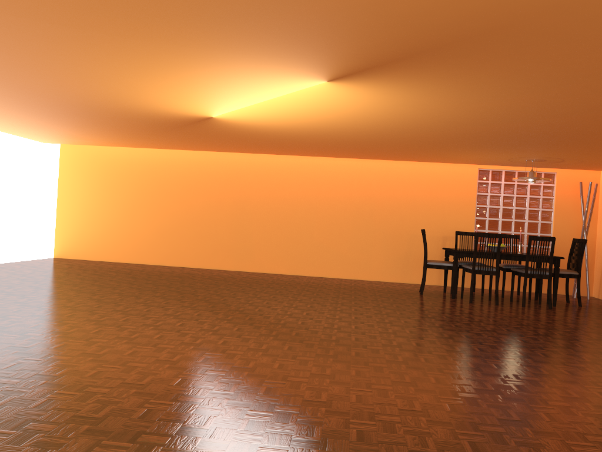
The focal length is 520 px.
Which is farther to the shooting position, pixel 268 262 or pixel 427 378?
pixel 268 262

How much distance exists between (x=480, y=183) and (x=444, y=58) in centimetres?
503

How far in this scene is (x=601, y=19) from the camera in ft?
7.16

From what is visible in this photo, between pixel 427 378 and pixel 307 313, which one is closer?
pixel 427 378

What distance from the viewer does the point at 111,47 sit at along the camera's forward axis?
2.96 metres

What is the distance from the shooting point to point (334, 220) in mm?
7672

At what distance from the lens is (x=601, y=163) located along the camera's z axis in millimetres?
6230

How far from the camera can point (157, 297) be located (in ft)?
16.1

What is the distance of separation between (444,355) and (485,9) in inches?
82.3

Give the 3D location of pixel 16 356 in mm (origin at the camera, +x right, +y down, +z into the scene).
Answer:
(-1487, 680, 2723)

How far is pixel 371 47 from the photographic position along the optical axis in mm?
2703

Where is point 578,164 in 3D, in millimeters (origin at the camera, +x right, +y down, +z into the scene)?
(3427, -760, 6446)

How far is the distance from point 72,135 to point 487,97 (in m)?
5.25

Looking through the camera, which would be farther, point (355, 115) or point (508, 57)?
point (355, 115)

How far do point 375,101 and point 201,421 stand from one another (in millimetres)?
2657

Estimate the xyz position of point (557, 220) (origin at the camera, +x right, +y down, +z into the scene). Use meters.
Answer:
(3.62, -0.07, 7.36)

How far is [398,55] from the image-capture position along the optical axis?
2.79 metres

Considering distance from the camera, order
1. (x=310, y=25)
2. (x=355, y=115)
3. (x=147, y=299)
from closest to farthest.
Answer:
(x=310, y=25), (x=355, y=115), (x=147, y=299)

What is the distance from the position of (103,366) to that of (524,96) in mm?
3044

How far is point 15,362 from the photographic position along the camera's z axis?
2.62 metres

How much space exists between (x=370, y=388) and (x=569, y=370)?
1.42m

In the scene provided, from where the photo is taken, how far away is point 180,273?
6967 mm

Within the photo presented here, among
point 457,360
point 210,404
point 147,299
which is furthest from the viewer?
point 147,299
